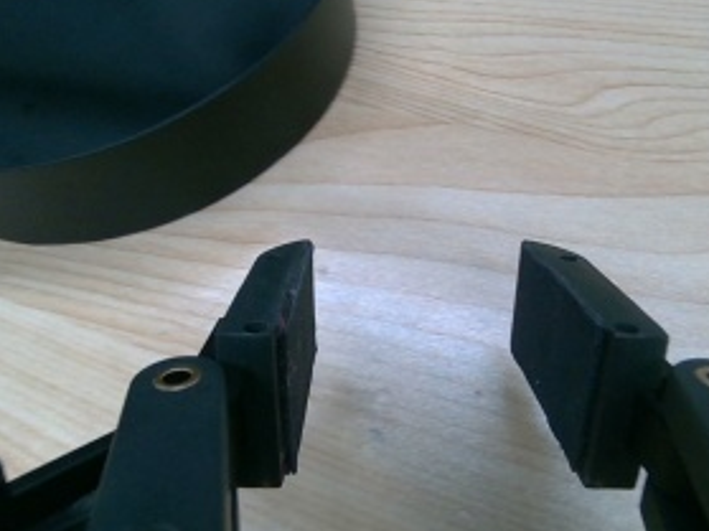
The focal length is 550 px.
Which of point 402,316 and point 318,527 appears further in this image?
point 402,316

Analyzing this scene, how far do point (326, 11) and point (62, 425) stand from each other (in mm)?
116

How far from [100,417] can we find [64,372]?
0.051 feet

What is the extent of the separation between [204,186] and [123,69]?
0.07m

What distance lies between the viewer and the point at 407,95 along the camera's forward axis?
16.0cm

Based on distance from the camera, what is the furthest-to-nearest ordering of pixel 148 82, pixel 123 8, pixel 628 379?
pixel 123 8 → pixel 148 82 → pixel 628 379

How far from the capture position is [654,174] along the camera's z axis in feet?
0.45

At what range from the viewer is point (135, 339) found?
5.11 inches

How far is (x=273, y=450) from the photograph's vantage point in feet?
0.25

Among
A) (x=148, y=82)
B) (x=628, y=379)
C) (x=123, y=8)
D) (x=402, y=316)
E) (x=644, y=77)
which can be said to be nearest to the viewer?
(x=628, y=379)

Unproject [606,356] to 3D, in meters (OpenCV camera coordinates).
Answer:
(0.032, 0.012, 0.070)

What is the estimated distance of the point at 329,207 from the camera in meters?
0.14

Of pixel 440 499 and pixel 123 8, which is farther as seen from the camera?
pixel 123 8

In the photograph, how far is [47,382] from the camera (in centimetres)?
12.7

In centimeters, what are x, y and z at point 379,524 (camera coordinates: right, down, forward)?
(0.5, 4.9, 10.3)

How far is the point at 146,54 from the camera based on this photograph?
0.18m

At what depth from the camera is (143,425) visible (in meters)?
0.06

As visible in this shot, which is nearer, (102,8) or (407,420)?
(407,420)

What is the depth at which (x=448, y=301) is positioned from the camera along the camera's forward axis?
0.12 metres

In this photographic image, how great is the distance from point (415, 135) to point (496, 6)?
61 millimetres

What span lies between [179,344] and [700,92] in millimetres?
151

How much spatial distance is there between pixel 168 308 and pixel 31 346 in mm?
34

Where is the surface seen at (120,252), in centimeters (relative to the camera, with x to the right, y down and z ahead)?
(-6.0, -0.3, 14.3)
